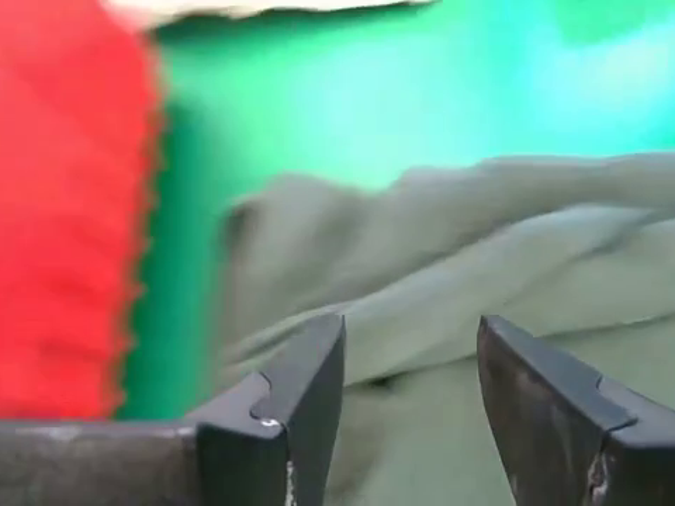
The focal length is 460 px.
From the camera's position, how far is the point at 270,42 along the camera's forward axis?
38.2cm

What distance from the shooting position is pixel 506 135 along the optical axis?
0.984ft

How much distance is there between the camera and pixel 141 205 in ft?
1.03

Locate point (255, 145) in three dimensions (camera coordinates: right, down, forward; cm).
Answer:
(-6.1, -8.0, 34.1)

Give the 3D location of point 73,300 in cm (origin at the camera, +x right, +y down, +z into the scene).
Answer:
(-13.5, 2.4, 23.8)

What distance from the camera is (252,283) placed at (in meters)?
0.28

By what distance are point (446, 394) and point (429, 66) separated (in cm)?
23.9

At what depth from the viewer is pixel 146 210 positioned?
33.4cm

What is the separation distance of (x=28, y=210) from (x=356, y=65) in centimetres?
24.3

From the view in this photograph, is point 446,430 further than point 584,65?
No

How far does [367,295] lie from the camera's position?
25.7 centimetres

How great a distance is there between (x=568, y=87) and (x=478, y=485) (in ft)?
0.85

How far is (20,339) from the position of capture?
7.97 inches

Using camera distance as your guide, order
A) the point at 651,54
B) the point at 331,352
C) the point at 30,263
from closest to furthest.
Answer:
1. the point at 331,352
2. the point at 30,263
3. the point at 651,54

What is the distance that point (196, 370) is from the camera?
0.28 metres

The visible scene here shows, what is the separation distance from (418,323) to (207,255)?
0.15 metres

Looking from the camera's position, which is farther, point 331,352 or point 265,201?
point 265,201

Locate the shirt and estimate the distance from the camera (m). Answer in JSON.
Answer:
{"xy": [537, 267], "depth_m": 0.248}
